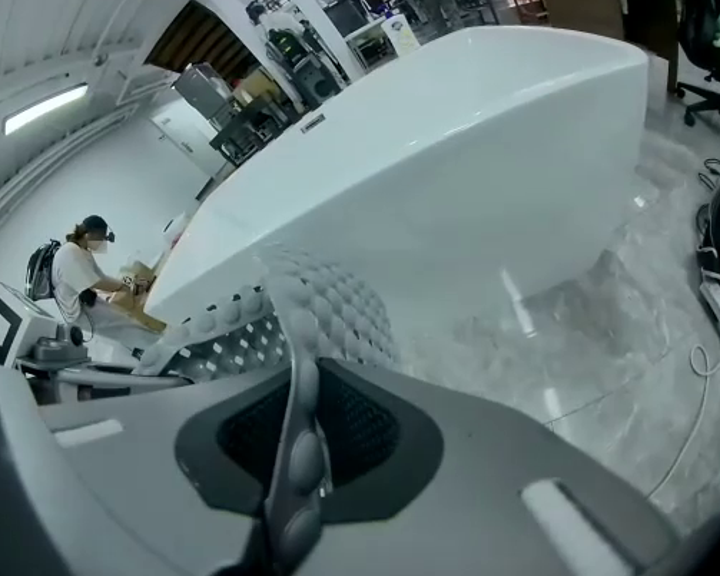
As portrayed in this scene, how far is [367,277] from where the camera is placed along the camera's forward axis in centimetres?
42.2

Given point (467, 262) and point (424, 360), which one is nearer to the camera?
point (467, 262)

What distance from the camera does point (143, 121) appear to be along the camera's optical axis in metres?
2.061

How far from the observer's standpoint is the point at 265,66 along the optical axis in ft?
5.786

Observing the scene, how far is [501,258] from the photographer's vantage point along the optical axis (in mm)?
416

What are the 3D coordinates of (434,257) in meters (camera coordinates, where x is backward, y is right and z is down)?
(-0.389, 0.135, -0.053)

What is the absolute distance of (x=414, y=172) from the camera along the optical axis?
244 millimetres

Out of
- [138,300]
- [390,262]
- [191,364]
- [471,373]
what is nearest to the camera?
[191,364]

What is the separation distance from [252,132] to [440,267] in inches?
125.14

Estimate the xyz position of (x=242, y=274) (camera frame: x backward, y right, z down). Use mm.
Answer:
(-381, -227, -22)

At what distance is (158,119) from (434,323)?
566.2cm

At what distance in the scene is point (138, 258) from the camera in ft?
6.753

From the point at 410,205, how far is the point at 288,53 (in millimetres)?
2272

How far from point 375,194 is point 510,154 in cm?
18.8

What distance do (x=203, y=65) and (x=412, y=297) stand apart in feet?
13.566

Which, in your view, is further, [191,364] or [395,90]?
[395,90]

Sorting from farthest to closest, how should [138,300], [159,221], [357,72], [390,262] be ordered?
[159,221]
[357,72]
[138,300]
[390,262]

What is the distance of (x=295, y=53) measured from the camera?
122.1 centimetres

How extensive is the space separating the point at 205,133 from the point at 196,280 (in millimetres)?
5816

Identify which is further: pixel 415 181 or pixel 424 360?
pixel 424 360

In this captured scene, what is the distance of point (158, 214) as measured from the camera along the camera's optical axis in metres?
2.431

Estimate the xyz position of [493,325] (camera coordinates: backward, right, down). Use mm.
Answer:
(-602, 384, 116)

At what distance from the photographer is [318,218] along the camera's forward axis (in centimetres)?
28.9
